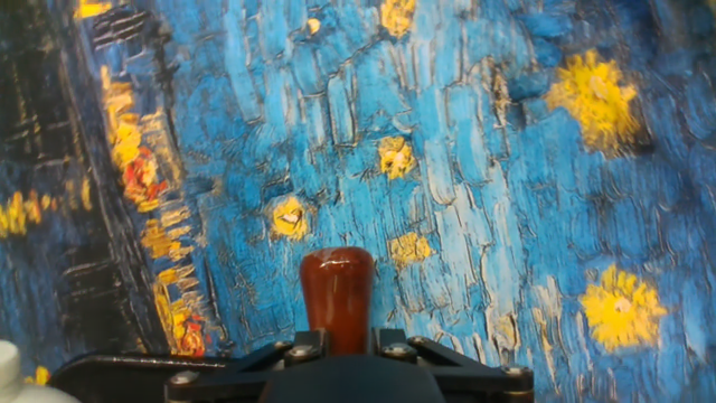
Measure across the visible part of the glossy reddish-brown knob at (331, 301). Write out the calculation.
Physical size ≈ 3.2 cm
Edges: (305, 303), (371, 299)
Apparent size = √((371 - 305)² + (303 - 299)²) = 66 px
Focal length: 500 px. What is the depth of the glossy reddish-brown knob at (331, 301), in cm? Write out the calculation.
Depth = focal length · physical size / apparent size = 500 · 3.2 / 66 = 24.2 cm
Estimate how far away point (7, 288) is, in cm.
31.5
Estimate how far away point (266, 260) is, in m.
0.302
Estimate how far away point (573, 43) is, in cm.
28.1
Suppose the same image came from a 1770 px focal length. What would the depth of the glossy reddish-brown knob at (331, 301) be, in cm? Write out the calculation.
Depth = focal length · physical size / apparent size = 1770 · 3.2 / 66 = 85.8 cm
